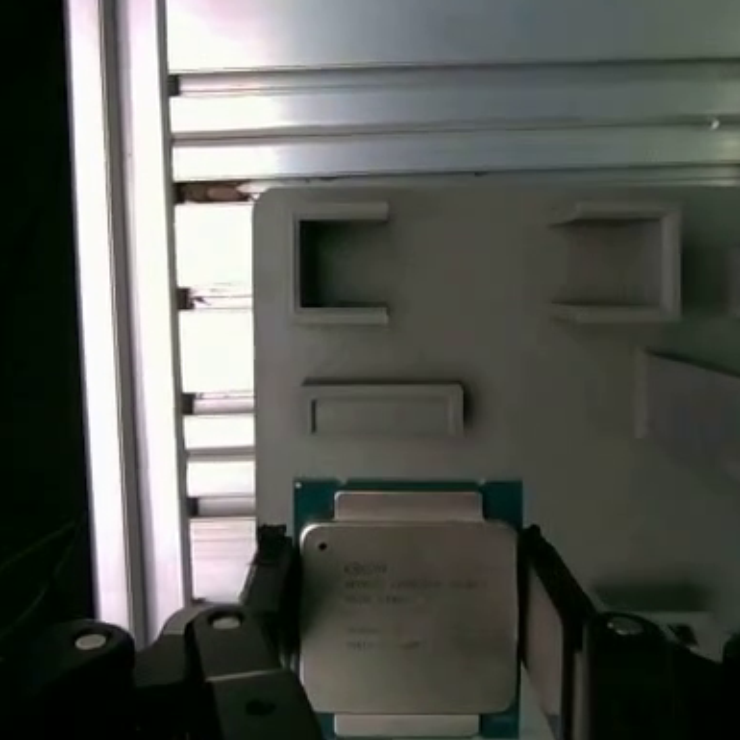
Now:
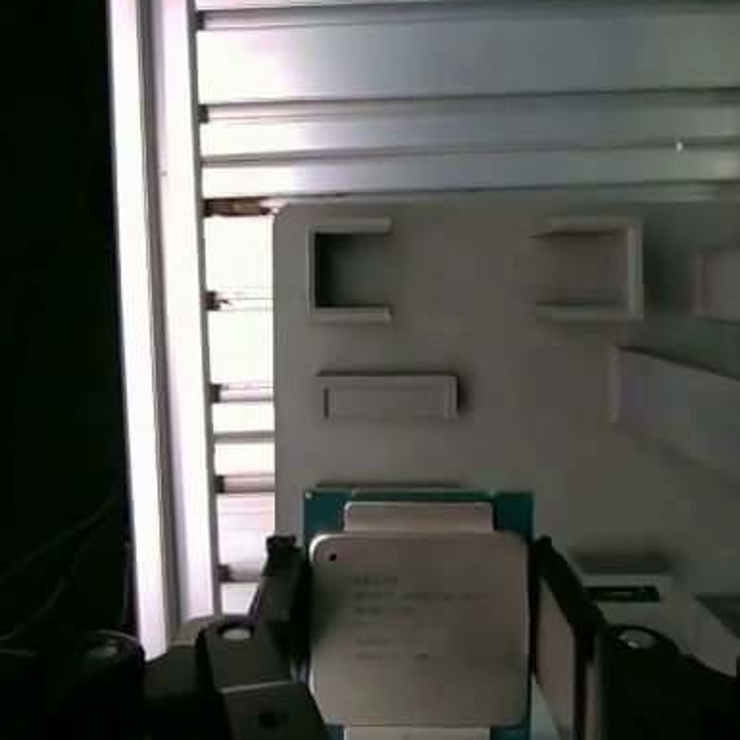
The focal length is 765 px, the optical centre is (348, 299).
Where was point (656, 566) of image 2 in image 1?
[690, 601]
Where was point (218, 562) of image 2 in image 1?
[191, 594]
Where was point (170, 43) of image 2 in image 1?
[135, 4]
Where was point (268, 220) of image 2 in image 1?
[247, 206]
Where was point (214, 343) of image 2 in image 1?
[186, 346]
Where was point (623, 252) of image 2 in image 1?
[657, 244]
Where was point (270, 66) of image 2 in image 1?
[249, 31]
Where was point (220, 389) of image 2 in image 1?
[193, 399]
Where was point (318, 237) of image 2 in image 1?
[304, 226]
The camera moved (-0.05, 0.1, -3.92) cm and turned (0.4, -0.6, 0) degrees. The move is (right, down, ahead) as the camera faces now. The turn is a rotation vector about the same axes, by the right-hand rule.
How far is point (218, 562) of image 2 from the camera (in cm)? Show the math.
Same point in image 1: (191, 594)
Lens distortion: small
Corrected for the turn = (191, 594) rotated by (-0.4, 0.6, 0) degrees = (199, 600)
Disparity in y = 600 - 562 = 38 px
Pixels from centre = 600 - 299 = 301 px
Depth = (focal length * move down - pixels from centre * move ahead) / disparity = (765 * 0.1 - 301 * (-3.92)) / 38 = (76.5 - (-1179.92)) / 38 = 1256.42 / 38 = 33.1 cm
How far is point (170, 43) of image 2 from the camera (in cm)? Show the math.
Same point in image 1: (135, 4)
Lens distortion: small
Corrected for the turn = (135, 4) rotated by (-0.4, 0.6, 0) degrees = (144, 11)
Disparity in y = 11 - 43 = -32 px
Pixels from centre = 11 - 299 = -288 px
Depth = (focal length * move down - pixels from centre * move ahead) / disparity = (765 * 0.1 - (-288) * (-3.92)) / (-32) = (76.5 - 1128.96) / (-32) = -1052.46 / (-32) = 32.9 cm
